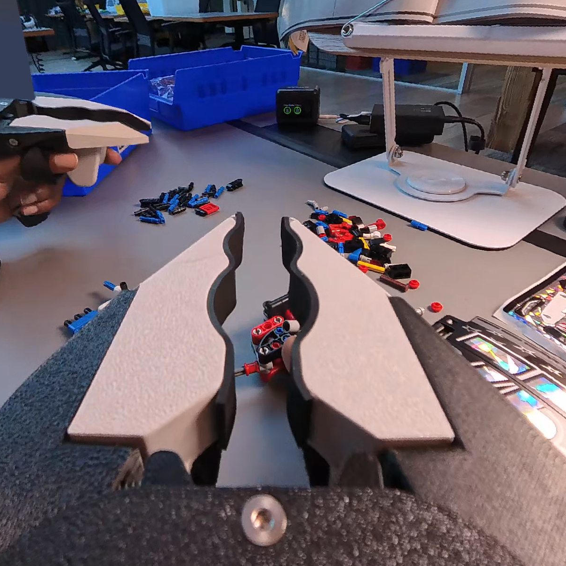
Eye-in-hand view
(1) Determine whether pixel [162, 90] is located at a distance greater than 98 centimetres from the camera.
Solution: No.
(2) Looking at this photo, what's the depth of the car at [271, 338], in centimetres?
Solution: 22.8 centimetres or so.
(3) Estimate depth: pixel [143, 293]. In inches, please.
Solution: It's about 3.7 inches away.
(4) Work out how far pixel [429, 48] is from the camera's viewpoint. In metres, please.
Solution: Somewhere near 0.323 metres.
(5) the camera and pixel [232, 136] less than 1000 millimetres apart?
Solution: Yes.
